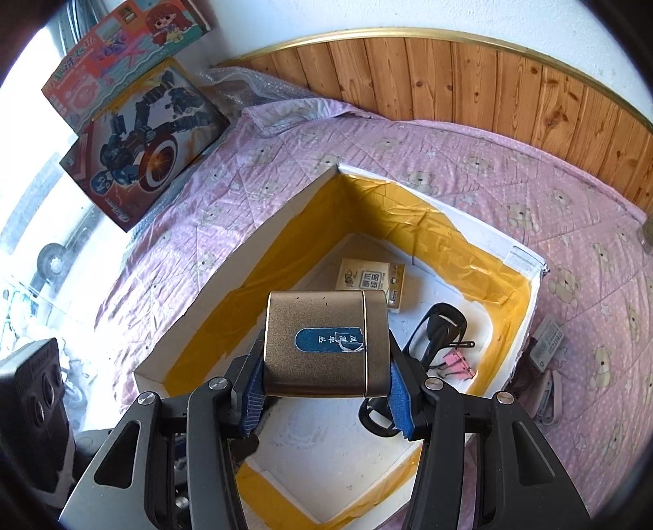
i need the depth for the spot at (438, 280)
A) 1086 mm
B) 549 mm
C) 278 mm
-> C) 278 mm
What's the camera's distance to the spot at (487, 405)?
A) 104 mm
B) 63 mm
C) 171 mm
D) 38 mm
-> B) 63 mm
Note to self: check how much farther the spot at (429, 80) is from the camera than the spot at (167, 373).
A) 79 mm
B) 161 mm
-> B) 161 mm
